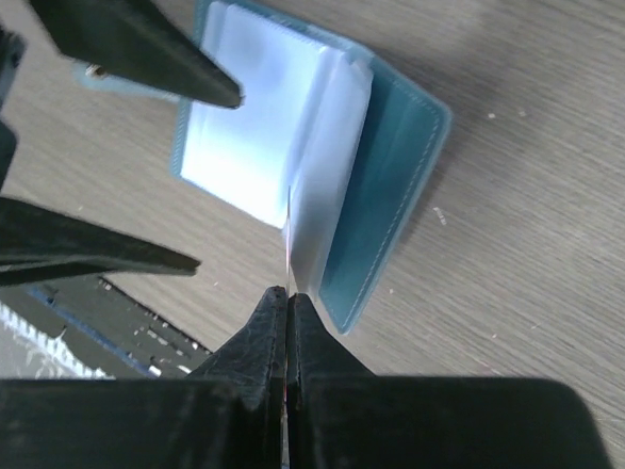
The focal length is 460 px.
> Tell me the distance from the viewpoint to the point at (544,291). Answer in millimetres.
I'd estimate 220 millimetres.
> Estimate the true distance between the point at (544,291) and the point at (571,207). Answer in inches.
I get 1.7 inches.
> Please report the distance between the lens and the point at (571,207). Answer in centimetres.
Close to 20.1 centimetres.
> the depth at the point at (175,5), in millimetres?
Depth: 231 millimetres.
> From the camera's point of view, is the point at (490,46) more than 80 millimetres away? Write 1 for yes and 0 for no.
1
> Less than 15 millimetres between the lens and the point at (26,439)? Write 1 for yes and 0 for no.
0
